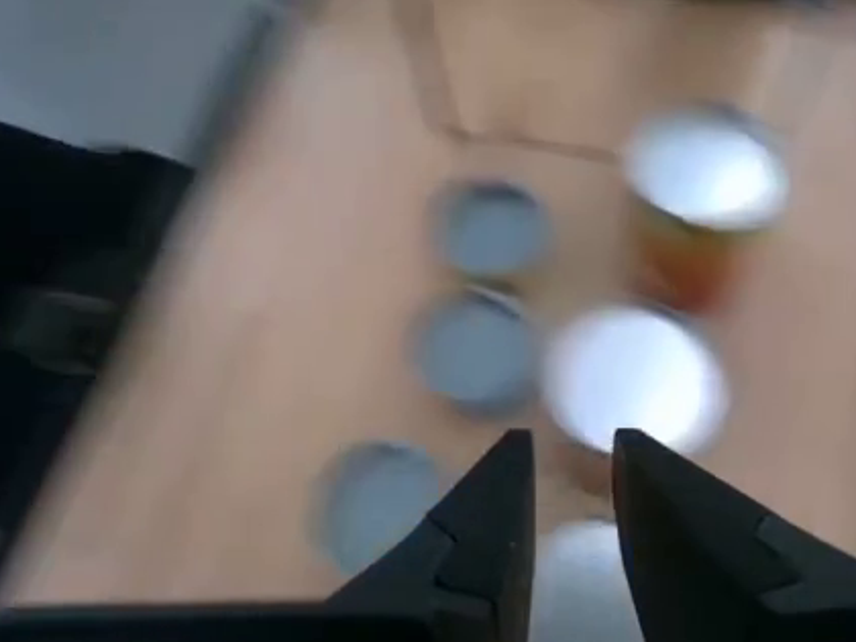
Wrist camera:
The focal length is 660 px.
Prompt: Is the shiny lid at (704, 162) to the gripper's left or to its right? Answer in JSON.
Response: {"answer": "right"}

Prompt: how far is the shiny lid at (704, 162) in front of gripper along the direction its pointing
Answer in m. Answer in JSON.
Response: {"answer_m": 0.212}

